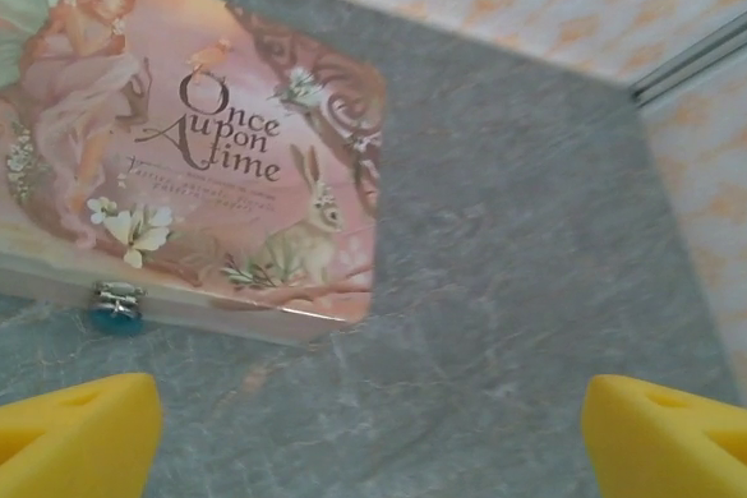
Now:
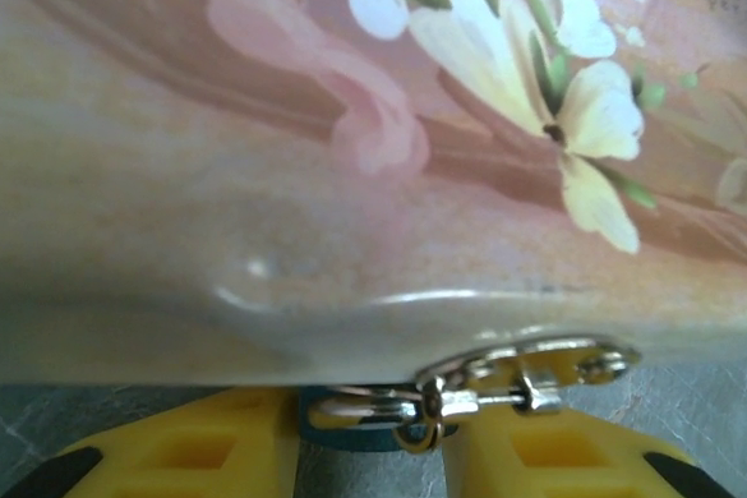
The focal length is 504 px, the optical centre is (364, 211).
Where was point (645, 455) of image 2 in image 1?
on the gripper
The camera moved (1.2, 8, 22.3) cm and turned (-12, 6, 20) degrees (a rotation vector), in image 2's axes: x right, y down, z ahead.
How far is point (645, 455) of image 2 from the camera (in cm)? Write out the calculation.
Match in image 1: it moves with the camera, so can't triangulate
Depth by eye ≈ 6.2 cm
